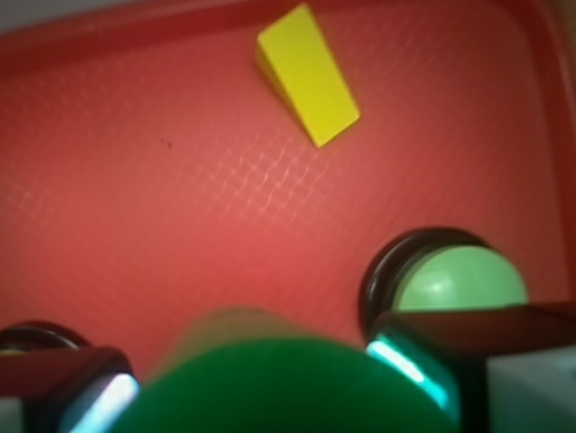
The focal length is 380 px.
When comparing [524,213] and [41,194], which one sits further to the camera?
[524,213]

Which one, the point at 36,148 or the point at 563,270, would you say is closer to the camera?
the point at 36,148

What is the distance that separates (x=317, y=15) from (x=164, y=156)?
115 mm

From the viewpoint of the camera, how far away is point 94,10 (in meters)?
0.195

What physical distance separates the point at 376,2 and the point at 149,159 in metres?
0.154

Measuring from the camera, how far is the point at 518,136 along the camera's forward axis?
0.228 metres

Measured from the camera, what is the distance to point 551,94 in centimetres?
22.6

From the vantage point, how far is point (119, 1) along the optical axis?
0.654ft

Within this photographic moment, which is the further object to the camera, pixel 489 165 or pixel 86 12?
pixel 489 165

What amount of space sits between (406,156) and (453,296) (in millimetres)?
81

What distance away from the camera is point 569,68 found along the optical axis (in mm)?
219

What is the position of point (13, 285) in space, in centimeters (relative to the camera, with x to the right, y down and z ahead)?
(-15.0, 3.7, 18.8)

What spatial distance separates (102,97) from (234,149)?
3.02 inches

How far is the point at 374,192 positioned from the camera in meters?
0.216

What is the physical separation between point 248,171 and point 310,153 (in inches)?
1.39

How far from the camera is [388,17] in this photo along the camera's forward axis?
0.716 feet

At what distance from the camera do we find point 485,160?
8.86 inches

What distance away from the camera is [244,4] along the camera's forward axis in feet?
0.663

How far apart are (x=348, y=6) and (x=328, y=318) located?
0.174 meters

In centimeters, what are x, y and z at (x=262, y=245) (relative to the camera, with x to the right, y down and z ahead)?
(-1.4, 1.6, 20.7)

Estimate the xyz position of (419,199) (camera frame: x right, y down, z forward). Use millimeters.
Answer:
(74, -10, 219)
